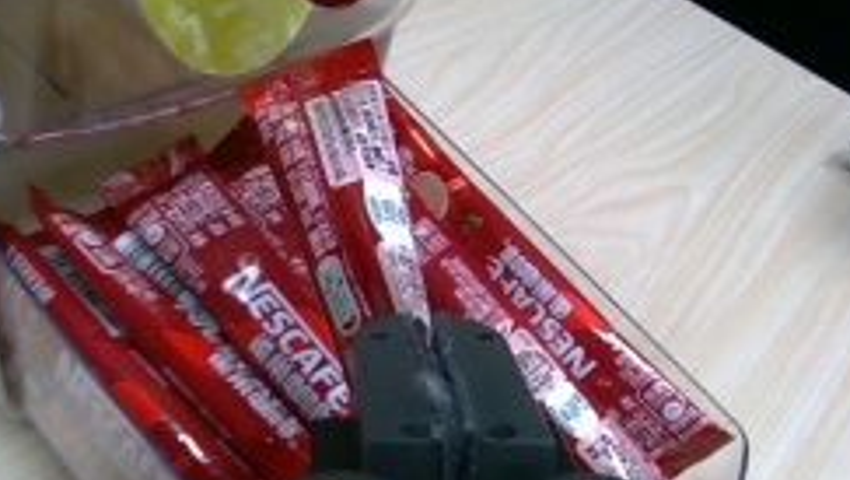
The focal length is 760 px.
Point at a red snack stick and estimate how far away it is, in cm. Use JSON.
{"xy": [201, 362], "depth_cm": 15.3}
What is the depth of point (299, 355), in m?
0.162
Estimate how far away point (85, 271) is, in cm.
15.7
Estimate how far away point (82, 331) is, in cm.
15.7
